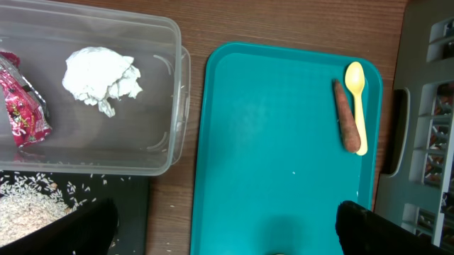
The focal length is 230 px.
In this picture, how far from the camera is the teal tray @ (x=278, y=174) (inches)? approx. 15.2 inches
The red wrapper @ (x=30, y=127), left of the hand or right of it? left
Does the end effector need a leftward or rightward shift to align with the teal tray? right
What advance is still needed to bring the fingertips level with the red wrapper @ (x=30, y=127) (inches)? approx. 8.1 inches
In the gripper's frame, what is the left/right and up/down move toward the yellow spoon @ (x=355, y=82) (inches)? right 8.5 inches / down 1.2 inches
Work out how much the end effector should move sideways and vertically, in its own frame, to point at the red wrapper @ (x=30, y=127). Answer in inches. left 10.5 inches / down 2.5 inches
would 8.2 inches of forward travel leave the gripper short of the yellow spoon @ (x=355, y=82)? yes
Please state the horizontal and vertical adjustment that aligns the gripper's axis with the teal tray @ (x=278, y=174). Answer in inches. right 3.4 inches / down 6.6 inches
